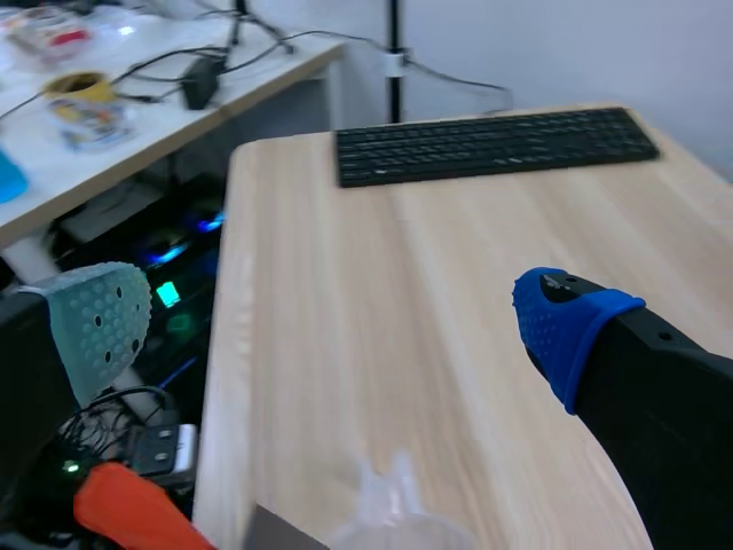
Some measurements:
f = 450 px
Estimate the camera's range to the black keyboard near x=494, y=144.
58.0cm.
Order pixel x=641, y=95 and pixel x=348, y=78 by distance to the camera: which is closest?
Pixel x=641, y=95.
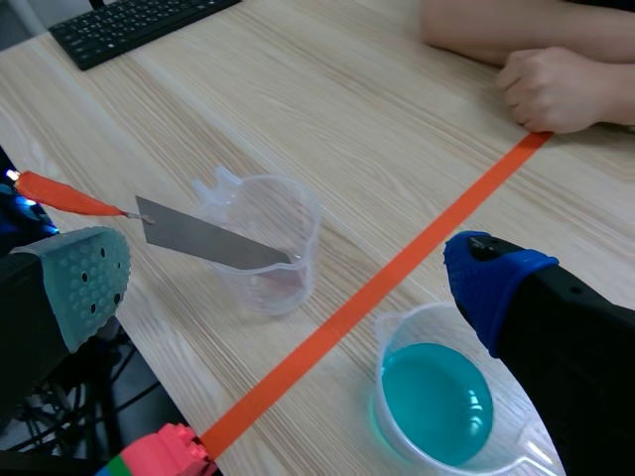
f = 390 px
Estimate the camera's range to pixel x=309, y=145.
44.0cm.
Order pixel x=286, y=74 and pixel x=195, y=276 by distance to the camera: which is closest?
Pixel x=195, y=276.
